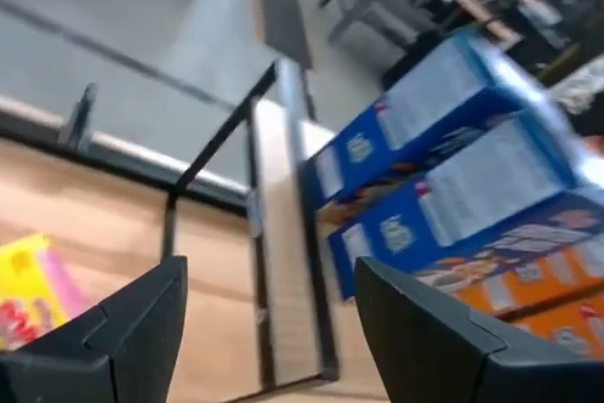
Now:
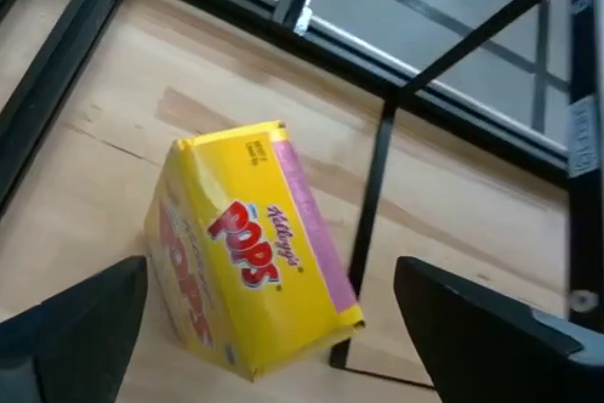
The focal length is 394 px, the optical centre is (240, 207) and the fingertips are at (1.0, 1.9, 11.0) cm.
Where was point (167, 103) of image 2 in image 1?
out of view
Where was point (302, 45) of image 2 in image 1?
[87, 160]
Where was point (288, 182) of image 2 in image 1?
[47, 278]
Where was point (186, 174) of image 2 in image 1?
out of view
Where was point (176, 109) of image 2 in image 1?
out of view
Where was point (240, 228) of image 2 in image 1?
[11, 319]
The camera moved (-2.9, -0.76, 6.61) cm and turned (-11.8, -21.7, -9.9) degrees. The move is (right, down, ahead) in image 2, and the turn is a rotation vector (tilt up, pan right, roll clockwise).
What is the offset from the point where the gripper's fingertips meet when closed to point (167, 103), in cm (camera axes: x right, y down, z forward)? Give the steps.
Same point in image 1: out of view, so can't triangulate
Estimated depth ≈ 25.5 cm
Right of the camera = (x - centre x) * depth / focal length = (167 - 240) * 25.5 / 394 = -4.7 cm
Down from the camera = (y - centre y) * depth / focal length = (103 - 207) * 25.5 / 394 = -6.7 cm
Offset = (right, down, depth) - fingertips = (-4.7, -6.7, 25.5) - (1.0, 1.9, 11.0) = (-5.7, -8.6, 14.5) cm
Would the fingertips close on that exact spot? no
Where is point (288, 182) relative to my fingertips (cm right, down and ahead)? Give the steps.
Same point in image 1: (47, 278)
Lens distortion: small
Corrected for the turn = (47, 278) rotated by (11.8, 21.7, 9.9) degrees = (209, 174)
Parallax in x = 209 - 288 = -79 px
Pixels from centre = 209 - 240 = -31 px
Depth = (focal length * move right - pixels from centre * move ahead) / parallax = (394 * (-2.9) - (-31) * 6.61) / (-79) = (-1142.6 - (-204.91)) / (-79) = -937.69 / (-79) = 11.9 cm
Right of the camera = (x - centre x) * depth / focal length = (288 - 240) * 11.9 / 394 = 1.4 cm
Down from the camera = (y - centre y) * depth / focal length = (182 - 207) * 11.9 / 394 = -0.8 cm
Offset = (right, down, depth) - fingertips = (1.4, -0.8, 11.9) - (1.0, 1.9, 11.0) = (0.4, -2.7, 0.9) cm
Would the fingertips close on that exact spot? no
